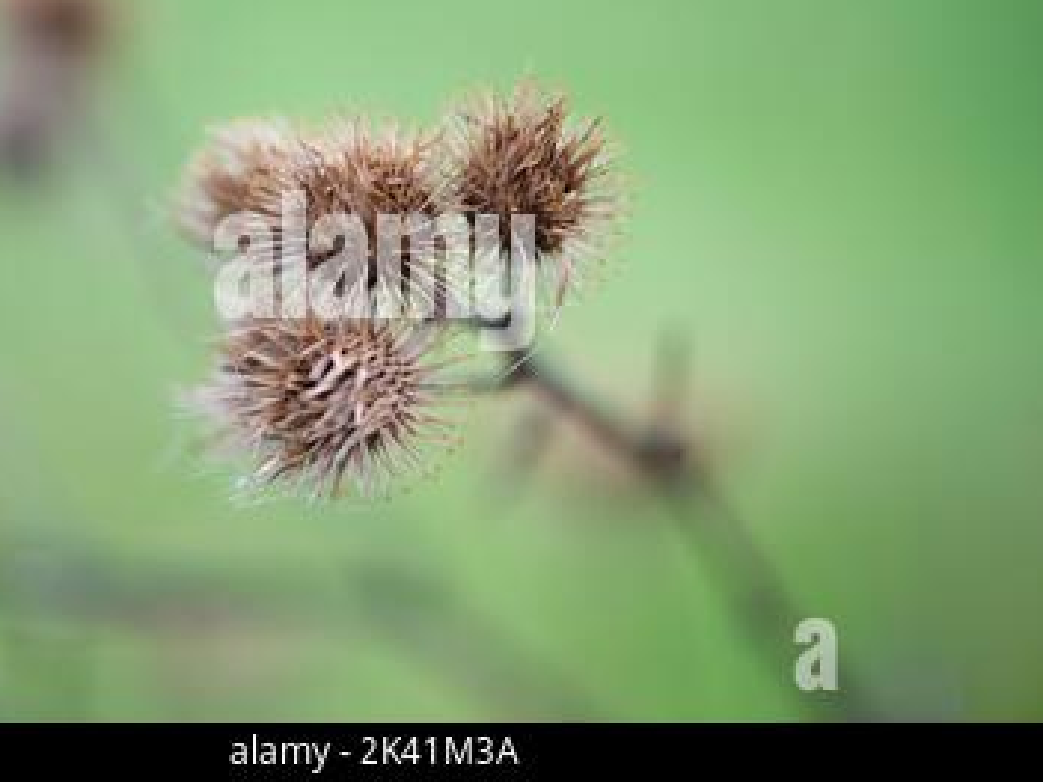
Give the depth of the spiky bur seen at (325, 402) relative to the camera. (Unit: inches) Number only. 9.1
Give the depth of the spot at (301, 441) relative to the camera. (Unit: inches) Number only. 9.2
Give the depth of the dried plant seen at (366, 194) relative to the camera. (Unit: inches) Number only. 9.1
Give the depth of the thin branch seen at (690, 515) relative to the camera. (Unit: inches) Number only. 10.5
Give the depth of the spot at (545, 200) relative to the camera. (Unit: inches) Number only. 9.3
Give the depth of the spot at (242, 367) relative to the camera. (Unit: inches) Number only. 9.3
